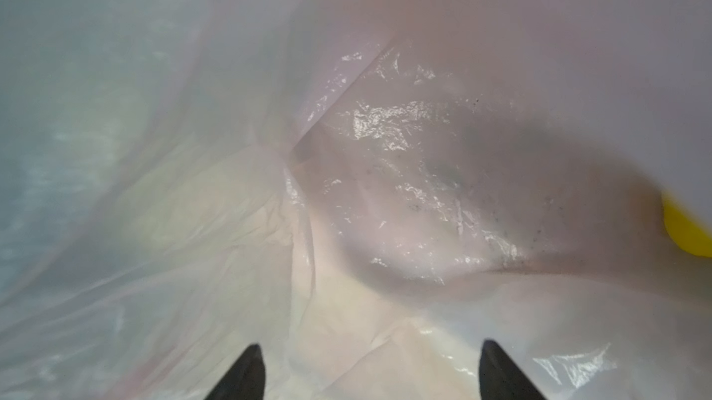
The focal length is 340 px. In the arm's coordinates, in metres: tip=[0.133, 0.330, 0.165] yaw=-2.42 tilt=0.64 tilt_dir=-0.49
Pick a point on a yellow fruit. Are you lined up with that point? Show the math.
Yellow fruit: pixel (696, 236)
Going straight down, the gripper lands at: (417, 268)
Error right in the image ≈ 0.169 m
Error up in the image ≈ 0.026 m
Image right, in the arm's axes = (cos(yaw), sin(yaw)) = (cos(-2.42), sin(-2.42)) = (-0.751, -0.661)
Image up, in the arm's axes = (-sin(yaw), cos(yaw)) = (0.661, -0.751)
Move = error right × image right + error up × image up = 0.169 × (-0.751, -0.661) + 0.026 × (0.661, -0.751) = (-0.110, -0.131) m
Target = tip + move = (0.133, 0.330) + (-0.110, -0.131) = (0.023, 0.199) m
Distance to move = √((-0.110)² + (-0.131)²) = 0.171 m
Lined up (within 0.02 m)? 0.171 ≥ 0.02, so no
